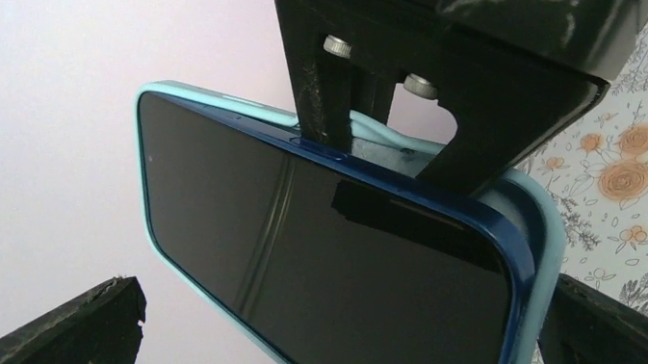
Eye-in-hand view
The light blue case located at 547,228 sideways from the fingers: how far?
Close to 4.1 cm right.
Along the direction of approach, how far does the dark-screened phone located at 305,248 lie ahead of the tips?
Approx. 1.5 cm.
